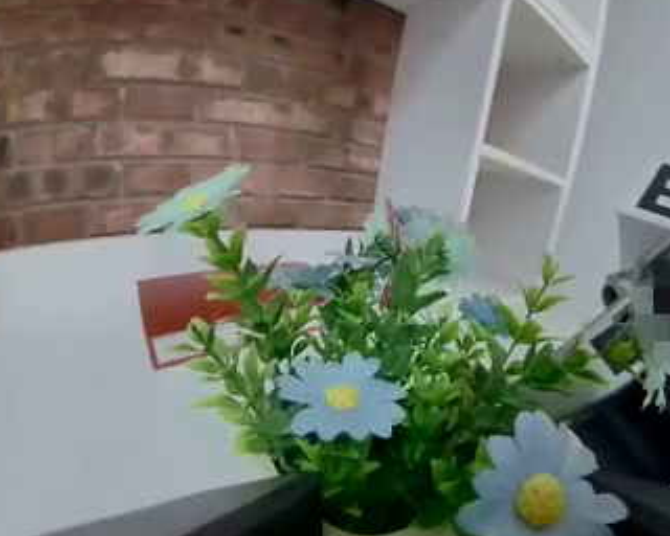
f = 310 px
What's the camera's distance to the surface at <645, 103>, in centimetres?
Answer:
53.7 cm
how far between the surface at <380, 107> and the surface at <315, 248>
Measure in centimetres.
Answer:
33.0 cm
The surface at <566, 176> from the surface at <210, 480>, distance, in centimetres?
Answer:
69.2 cm
What is the distance between the camera and the surface at <210, 480>, in centimetres?
Answer:
18.9 cm
What's nearer the camera in this picture, the surface at <668, 172> or the surface at <380, 107>?
Answer:
the surface at <668, 172>
